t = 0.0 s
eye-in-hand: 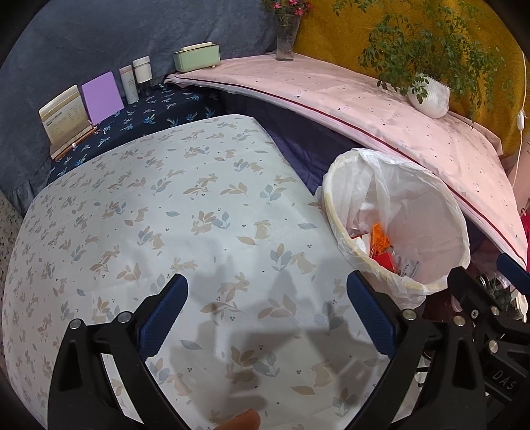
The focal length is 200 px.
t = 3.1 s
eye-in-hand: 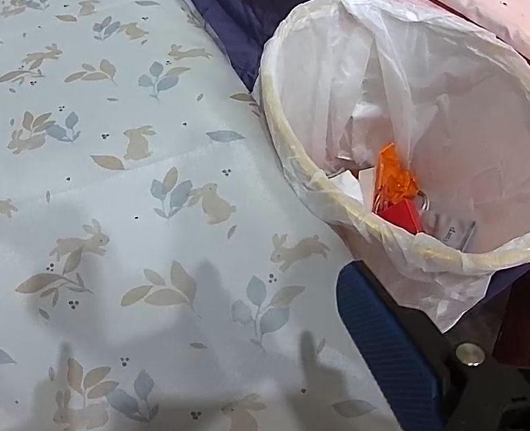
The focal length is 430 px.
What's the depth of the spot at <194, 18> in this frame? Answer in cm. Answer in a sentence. The camera is separated from the spot at <194, 18> by 30.9 cm.
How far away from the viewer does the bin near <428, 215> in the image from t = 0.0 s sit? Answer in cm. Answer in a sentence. Measured from the camera, the bin near <428, 215> in the image from t = 0.0 s is 28.8 cm away.
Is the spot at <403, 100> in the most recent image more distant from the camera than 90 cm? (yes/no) No
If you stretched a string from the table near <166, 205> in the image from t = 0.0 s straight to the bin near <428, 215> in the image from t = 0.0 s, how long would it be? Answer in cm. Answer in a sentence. Measured in 3D, the distance from the table near <166, 205> in the image from t = 0.0 s to the bin near <428, 215> in the image from t = 0.0 s is 43.0 cm.
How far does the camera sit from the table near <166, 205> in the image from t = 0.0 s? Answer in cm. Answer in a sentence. The table near <166, 205> in the image from t = 0.0 s appears at a camera distance of 24.2 cm.
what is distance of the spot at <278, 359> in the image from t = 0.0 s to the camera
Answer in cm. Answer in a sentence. Looking through the camera, the spot at <278, 359> in the image from t = 0.0 s is about 13.6 cm away.
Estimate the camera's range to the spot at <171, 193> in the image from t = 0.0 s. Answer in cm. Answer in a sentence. Relative to the camera, the spot at <171, 193> in the image from t = 0.0 s sits at a depth of 25.5 cm.
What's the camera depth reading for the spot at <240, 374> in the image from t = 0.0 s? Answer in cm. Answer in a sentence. The spot at <240, 374> in the image from t = 0.0 s sits 12.7 cm from the camera.
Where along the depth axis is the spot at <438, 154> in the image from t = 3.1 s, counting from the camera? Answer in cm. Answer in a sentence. The spot at <438, 154> in the image from t = 3.1 s has a depth from the camera of 41.7 cm.
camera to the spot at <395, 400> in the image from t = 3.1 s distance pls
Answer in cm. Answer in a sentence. The camera is separated from the spot at <395, 400> in the image from t = 3.1 s by 8.7 cm.
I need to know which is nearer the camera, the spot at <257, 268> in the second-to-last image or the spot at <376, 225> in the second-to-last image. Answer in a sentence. The nearer to the camera, of the spot at <257, 268> in the second-to-last image and the spot at <376, 225> in the second-to-last image, is the spot at <257, 268> in the second-to-last image.
